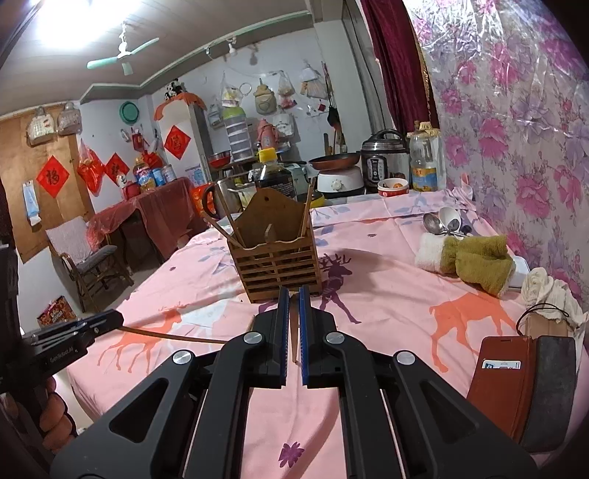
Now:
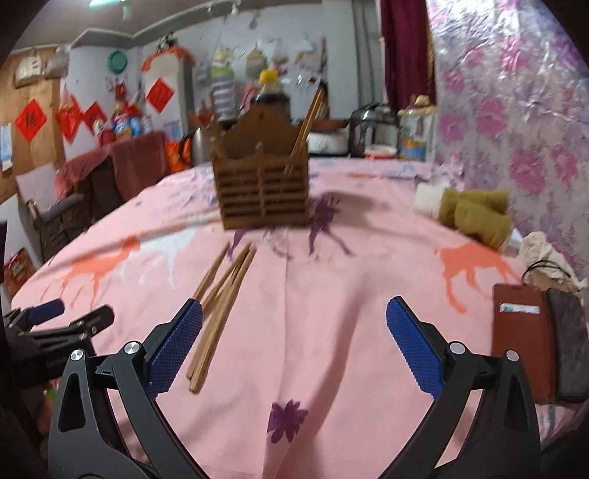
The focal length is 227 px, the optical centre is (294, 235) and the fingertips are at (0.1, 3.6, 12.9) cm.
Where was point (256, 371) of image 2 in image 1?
[274, 421]
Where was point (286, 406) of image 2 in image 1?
[292, 445]
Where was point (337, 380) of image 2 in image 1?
[328, 429]
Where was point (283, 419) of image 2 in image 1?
[289, 453]
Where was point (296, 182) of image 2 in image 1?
[306, 260]
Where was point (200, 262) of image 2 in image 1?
[233, 334]
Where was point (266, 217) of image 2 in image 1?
[284, 290]
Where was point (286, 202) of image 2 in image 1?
[299, 276]
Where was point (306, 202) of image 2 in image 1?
[317, 272]
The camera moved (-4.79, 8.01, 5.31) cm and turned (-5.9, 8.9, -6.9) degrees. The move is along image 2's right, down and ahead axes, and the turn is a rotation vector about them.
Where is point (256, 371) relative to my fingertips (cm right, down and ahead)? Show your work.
Match in image 1: (274, 421)
Lens distortion: too large to triangulate
Estimated depth: about 15.4 cm
Right of the camera: about -3.1 cm
Down from the camera: about 10.7 cm
From the fingertips = (right, down, depth) - fingertips = (-3.1, 10.7, 15.4) - (0.1, 3.6, 12.9) = (-3.2, 7.1, 2.5) cm
Between the fingers? no
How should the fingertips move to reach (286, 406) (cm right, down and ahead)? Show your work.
Match in image 1: (292, 445)
Lens distortion: too large to triangulate
Estimated depth: about 12.4 cm
Right of the camera: about -0.5 cm
Down from the camera: about 11.8 cm
From the fingertips = (right, down, depth) - fingertips = (-0.5, 11.8, 12.4) - (0.1, 3.6, 12.9) = (-0.6, 8.2, -0.5) cm
Between the fingers? no
